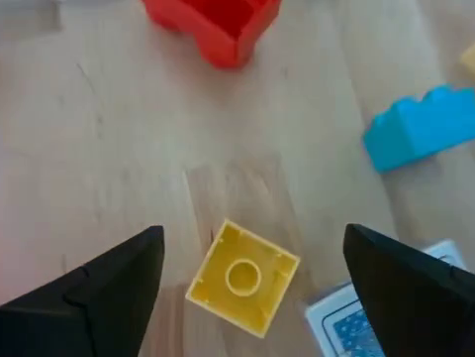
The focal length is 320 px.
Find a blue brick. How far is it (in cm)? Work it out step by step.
Pixel: (424, 127)
Endpoints: (413, 98), (434, 153)
Apparent span = √((434 - 413)² + (153 - 98)²) = 59 px
Physical span ≈ 2.2 cm
Depth = focal length × physical span / apparent span = 320 × 2.2 / 59 = 11.9 cm
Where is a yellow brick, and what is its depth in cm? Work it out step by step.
Pixel: (247, 269)
Endpoints: (223, 318), (263, 239)
Apparent span = √((263 - 223)² + (318 - 239)²) = 89 px
Physical span ≈ 3.2 cm
Depth = focal length × physical span / apparent span = 320 × 3.2 / 89 = 11.5 cm
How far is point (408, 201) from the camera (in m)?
0.145
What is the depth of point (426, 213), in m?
0.144
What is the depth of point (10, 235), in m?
0.136
